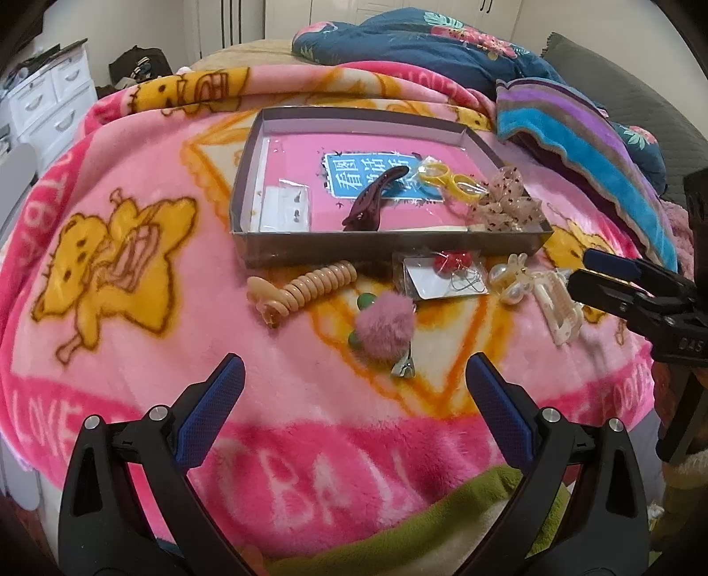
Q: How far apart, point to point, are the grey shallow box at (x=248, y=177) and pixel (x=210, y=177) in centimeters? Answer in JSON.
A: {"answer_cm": 6.3}
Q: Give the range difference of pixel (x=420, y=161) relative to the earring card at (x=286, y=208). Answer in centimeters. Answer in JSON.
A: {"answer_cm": 9.0}
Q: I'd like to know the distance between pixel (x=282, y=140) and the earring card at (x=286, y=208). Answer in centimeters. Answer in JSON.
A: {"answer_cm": 14.6}
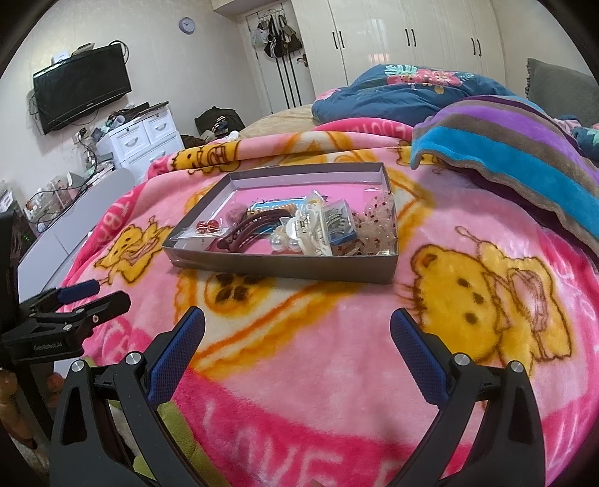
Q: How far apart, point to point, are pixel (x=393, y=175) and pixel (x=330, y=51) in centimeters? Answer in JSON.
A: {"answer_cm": 249.6}
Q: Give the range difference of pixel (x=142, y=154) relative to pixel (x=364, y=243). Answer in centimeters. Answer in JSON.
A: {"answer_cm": 93.0}
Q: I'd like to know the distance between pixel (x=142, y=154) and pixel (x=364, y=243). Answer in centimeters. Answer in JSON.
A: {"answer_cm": 154.7}
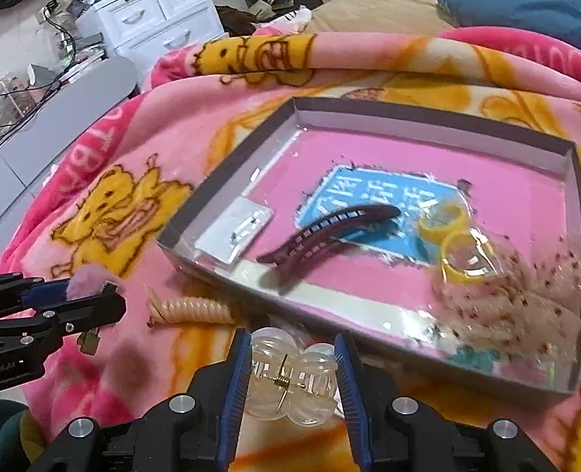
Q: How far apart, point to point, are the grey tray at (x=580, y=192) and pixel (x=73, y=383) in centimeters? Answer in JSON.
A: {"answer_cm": 42.9}
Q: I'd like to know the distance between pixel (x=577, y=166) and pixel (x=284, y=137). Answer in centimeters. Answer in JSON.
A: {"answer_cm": 30.0}
